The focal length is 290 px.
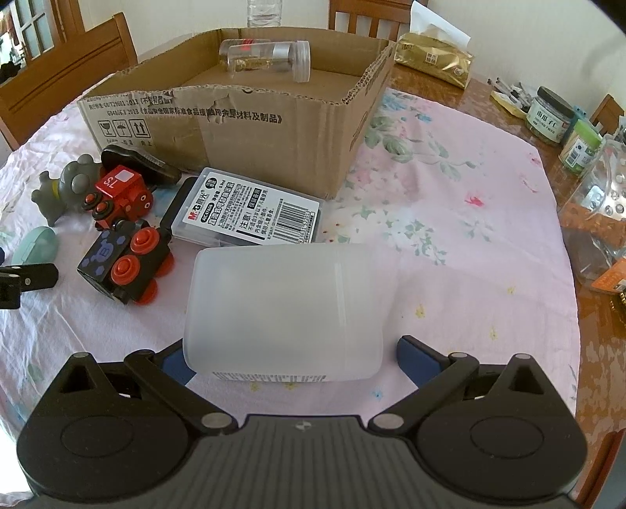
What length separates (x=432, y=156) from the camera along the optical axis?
240 mm

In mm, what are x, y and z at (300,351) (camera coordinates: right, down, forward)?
(-2, 31, 109)

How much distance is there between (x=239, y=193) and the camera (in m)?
0.176

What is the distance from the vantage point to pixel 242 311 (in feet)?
0.369

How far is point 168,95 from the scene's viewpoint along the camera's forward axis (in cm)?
15.4

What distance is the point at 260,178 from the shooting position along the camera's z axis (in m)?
0.196

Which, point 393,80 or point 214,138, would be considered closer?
point 214,138

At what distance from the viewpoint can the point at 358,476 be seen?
4.0 centimetres

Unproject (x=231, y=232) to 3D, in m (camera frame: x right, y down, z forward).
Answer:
(-0.041, -0.021, 0.161)

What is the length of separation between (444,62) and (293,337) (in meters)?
0.485

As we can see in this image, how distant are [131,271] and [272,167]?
11.0 centimetres

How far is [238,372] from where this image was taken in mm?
105

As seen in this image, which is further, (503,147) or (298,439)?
(503,147)

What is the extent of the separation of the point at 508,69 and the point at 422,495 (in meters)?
1.416

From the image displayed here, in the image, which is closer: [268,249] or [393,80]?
[268,249]

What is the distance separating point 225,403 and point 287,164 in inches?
5.69

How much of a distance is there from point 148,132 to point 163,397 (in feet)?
0.677

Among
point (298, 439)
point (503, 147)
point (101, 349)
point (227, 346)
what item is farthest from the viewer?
point (503, 147)

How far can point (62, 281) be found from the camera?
0.162 metres

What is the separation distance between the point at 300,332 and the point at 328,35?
1.175 feet

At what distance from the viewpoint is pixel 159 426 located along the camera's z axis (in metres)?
0.049

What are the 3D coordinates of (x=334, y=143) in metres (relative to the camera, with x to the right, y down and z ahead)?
(0.017, -0.071, 0.155)

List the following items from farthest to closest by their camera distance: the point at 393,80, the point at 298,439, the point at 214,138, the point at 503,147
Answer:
the point at 393,80, the point at 503,147, the point at 214,138, the point at 298,439
